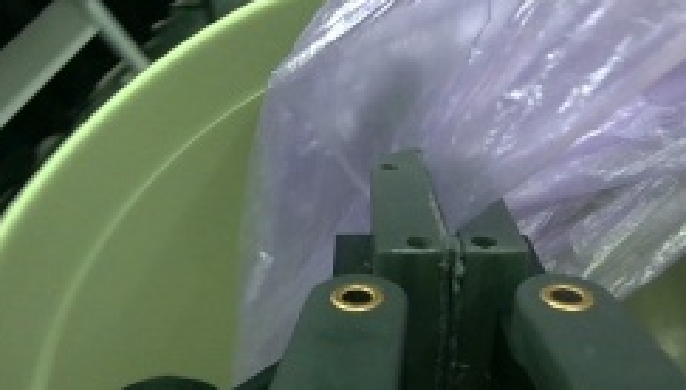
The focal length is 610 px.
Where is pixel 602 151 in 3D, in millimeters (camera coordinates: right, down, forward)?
(52, -9, 120)

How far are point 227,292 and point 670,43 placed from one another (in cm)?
19.2

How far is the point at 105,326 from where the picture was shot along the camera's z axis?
0.220 m

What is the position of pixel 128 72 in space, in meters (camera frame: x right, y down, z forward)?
(-0.755, -0.435, 2.206)

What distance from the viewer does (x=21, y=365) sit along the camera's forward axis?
0.189m

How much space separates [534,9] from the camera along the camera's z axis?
137mm

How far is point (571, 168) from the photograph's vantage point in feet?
0.391

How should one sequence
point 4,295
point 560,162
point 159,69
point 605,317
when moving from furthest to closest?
1. point 159,69
2. point 4,295
3. point 560,162
4. point 605,317

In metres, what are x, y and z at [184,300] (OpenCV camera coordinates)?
(-0.062, 0.042, 0.246)

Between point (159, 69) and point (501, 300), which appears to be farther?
point (159, 69)

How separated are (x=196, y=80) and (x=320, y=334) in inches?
7.24

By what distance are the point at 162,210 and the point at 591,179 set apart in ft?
0.554

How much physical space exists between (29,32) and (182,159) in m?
1.945

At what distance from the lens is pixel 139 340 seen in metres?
0.230

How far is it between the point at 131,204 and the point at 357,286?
17.3cm

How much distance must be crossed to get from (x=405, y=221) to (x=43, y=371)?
15.4 cm

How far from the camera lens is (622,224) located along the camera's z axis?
0.119 m

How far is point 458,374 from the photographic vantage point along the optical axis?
0.087 metres

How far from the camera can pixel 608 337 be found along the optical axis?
2.66 inches

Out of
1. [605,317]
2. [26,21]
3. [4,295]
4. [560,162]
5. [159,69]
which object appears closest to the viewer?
[605,317]

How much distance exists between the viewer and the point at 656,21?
0.408 ft

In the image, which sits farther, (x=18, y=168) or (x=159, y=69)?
(x=18, y=168)

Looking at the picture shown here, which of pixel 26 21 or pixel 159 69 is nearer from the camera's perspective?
pixel 159 69
